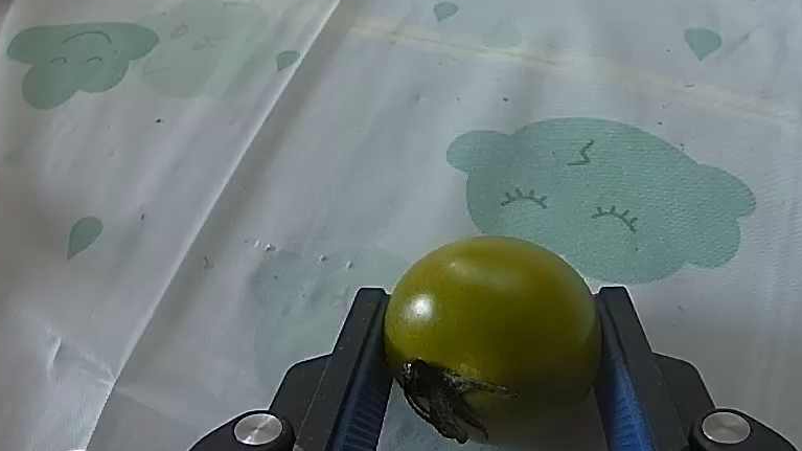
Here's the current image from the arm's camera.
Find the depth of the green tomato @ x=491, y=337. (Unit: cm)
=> About 10cm.
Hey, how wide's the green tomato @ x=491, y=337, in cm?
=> About 4cm.
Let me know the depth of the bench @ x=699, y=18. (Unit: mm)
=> About 190mm.
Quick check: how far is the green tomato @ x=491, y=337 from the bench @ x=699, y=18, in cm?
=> About 13cm.
